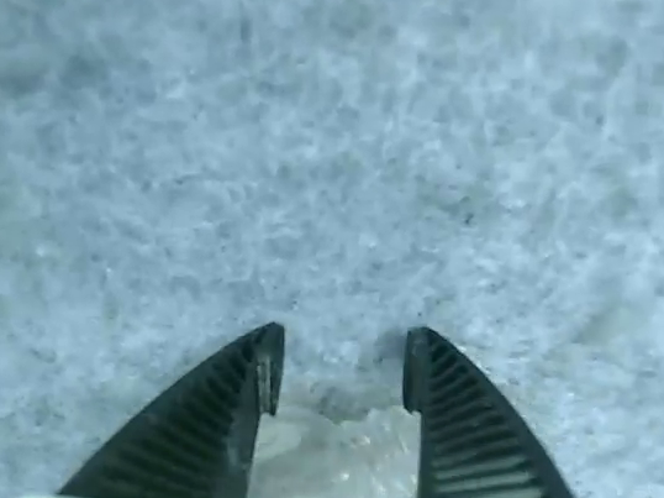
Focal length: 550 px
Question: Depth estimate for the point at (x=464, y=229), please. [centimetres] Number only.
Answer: 10.8

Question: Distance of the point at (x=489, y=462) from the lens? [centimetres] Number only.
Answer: 8.7

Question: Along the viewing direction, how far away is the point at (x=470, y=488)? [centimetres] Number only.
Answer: 8.3

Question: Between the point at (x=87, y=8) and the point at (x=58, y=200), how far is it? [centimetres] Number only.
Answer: 3.7

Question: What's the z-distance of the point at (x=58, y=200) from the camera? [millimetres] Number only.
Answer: 108

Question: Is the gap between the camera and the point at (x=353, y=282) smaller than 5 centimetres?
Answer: No.

